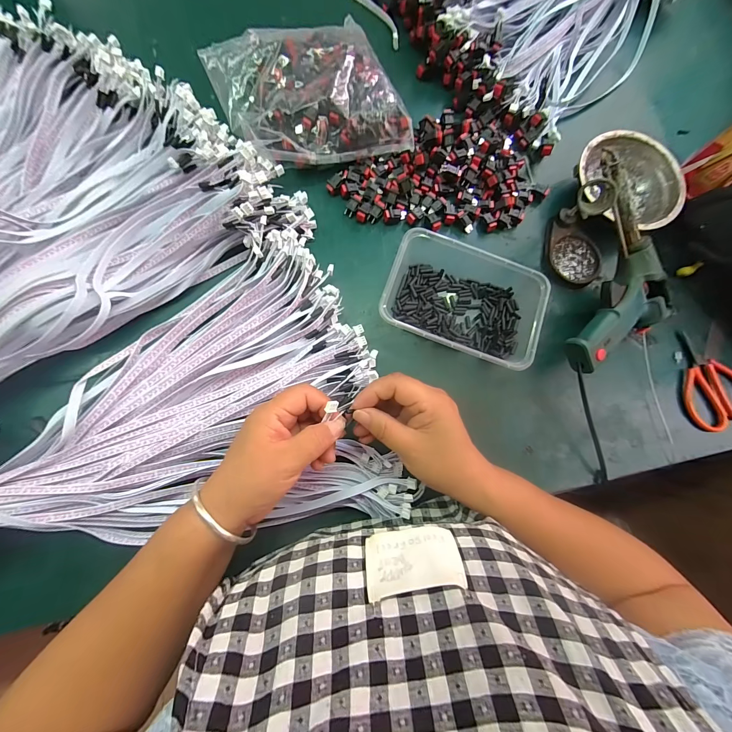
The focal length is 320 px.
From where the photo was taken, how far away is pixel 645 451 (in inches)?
13.51

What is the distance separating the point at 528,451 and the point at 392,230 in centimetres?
29.2

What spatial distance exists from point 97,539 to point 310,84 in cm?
48.6

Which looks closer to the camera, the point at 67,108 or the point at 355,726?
the point at 355,726

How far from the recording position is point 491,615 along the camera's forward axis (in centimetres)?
16.6

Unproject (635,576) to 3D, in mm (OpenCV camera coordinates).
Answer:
(212, 165, 248)

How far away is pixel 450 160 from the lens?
37.4 cm

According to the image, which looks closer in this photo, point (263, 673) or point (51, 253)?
point (263, 673)

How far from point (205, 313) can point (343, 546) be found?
0.810 feet

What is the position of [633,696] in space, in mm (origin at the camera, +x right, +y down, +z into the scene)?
(122, 150, 144)

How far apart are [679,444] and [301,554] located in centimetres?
40.5

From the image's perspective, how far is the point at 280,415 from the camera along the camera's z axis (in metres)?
0.239

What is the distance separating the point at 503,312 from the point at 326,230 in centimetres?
22.3

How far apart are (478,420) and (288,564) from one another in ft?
0.771

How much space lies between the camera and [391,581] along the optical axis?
0.184m

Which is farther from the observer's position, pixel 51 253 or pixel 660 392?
pixel 660 392

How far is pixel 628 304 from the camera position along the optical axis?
0.325m

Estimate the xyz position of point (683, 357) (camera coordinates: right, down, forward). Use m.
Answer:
(0.366, -0.010, 0.364)

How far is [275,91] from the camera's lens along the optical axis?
33.4 cm

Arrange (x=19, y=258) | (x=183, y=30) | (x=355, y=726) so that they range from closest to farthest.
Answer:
(x=355, y=726), (x=19, y=258), (x=183, y=30)

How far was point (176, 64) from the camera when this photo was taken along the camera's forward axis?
379 mm

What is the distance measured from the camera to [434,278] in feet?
1.176

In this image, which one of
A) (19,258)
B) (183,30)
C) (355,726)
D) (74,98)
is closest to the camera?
(355,726)
